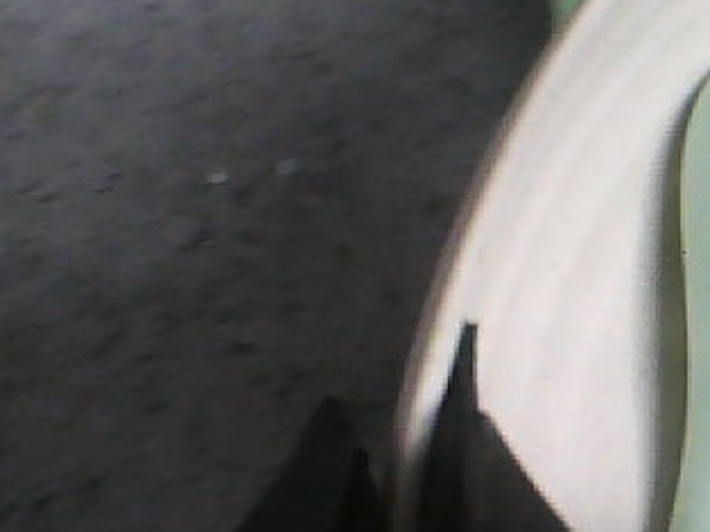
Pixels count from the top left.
**Question:** I'm trying to figure out if the spot at pixel (695, 426) or the spot at pixel (442, 127) is closer to the camera. Which?
**Answer:** I'd say the spot at pixel (695, 426).

**Question:** How far is the spot at pixel (512, 327) from me, looking through this camera in centimetres?
**Answer:** Around 14.7 centimeters.

**Question:** Which is more close to camera, the spot at pixel (631, 216) or the spot at pixel (182, 161)?
**Answer:** The nearer one is the spot at pixel (631, 216).

**Question:** What distance is the spot at pixel (46, 492) from the camera at in centimetres?
**Answer:** Its depth is about 21.4 centimeters.

**Question:** Could you estimate how far the spot at pixel (356, 157) is from the camera in centimetres?
**Answer:** It's 25.7 centimeters away.

